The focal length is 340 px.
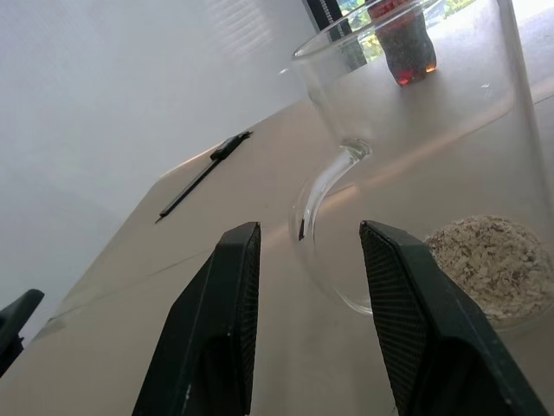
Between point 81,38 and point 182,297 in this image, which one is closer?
point 182,297

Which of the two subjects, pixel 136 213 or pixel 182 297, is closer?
pixel 182 297

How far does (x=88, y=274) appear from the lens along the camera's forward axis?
45.2cm

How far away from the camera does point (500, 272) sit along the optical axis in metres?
0.13

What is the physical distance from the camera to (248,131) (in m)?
0.67

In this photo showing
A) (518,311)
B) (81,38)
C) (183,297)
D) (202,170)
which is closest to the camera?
(183,297)

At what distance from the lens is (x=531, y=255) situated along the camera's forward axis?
0.13 meters

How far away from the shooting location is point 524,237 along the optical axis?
0.14 metres

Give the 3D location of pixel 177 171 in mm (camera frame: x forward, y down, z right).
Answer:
(685, -74, -204)

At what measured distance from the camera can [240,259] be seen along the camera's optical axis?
0.242 ft

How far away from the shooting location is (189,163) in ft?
2.29

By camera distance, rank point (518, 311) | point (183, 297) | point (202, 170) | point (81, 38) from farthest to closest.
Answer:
point (81, 38), point (202, 170), point (518, 311), point (183, 297)

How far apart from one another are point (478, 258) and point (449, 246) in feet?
0.04

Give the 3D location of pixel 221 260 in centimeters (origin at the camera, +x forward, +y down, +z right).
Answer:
(7.4, 1.1, -1.3)

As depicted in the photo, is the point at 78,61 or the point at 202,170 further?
the point at 78,61

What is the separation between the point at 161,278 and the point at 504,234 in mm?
275

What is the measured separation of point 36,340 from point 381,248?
16.66 inches

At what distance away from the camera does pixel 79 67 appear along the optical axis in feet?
2.66

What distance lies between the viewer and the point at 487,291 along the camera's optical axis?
13.2 centimetres

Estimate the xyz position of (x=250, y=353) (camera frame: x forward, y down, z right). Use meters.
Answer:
(0.070, 0.030, -0.006)

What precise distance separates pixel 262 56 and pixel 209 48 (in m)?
0.13

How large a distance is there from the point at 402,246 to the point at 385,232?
0.036 feet

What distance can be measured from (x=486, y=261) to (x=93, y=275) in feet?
1.45
